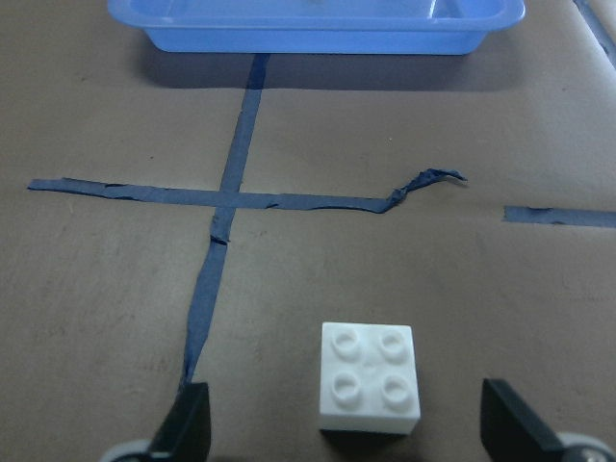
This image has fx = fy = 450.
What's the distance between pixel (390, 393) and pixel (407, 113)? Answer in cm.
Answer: roughly 17.4 cm
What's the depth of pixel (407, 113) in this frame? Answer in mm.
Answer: roughly 264 mm
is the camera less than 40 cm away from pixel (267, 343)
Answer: yes
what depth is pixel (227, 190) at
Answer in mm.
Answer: roughly 226 mm
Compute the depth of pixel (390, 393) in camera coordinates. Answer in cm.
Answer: roughly 14.5 cm
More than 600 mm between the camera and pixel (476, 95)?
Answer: no
